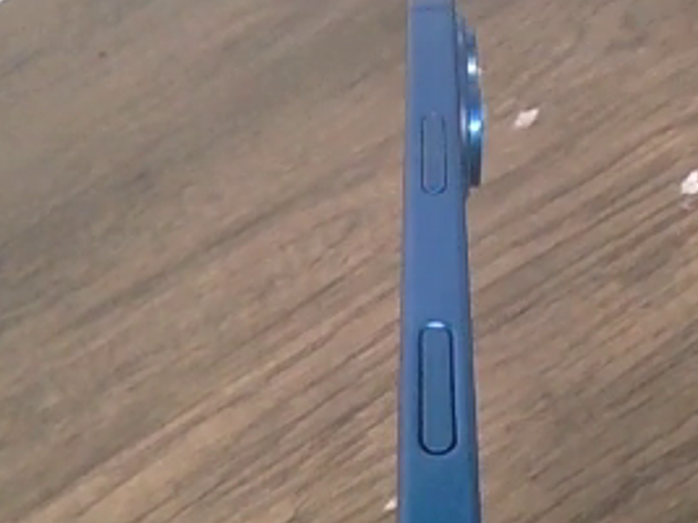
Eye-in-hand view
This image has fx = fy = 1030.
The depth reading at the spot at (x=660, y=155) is 29 centimetres.
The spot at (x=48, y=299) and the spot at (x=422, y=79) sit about 26 centimetres from each other.
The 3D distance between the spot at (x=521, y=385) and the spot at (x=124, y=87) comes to 26 centimetres.
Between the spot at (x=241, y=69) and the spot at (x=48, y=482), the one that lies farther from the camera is the spot at (x=241, y=69).
